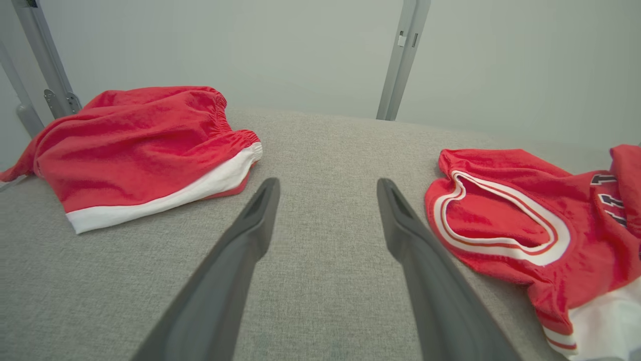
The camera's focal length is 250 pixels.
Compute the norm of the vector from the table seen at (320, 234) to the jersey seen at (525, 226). About 7.3 in.
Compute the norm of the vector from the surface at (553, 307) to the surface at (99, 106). About 17.5 in.
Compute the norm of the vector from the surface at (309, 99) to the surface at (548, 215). About 24.2 in.
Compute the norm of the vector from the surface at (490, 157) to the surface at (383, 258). About 7.6 in.
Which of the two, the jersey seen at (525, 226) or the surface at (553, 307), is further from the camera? The jersey seen at (525, 226).
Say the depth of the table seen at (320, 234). About 8.5 in.
